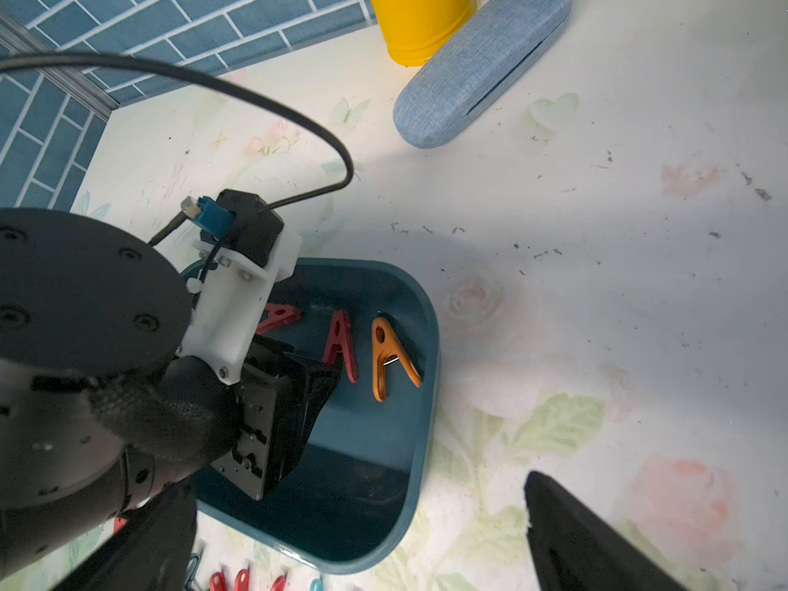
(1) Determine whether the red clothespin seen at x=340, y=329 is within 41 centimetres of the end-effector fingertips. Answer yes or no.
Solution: yes
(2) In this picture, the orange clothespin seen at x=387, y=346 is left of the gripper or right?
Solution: right
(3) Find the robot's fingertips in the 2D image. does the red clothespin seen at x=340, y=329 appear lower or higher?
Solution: higher
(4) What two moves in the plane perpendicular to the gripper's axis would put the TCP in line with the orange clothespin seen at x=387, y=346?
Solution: right by 2.7 centimetres, then down by 5.8 centimetres
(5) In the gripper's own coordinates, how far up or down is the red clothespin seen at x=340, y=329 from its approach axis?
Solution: down by 6.1 centimetres
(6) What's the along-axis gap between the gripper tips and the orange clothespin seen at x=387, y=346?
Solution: 15.2 centimetres
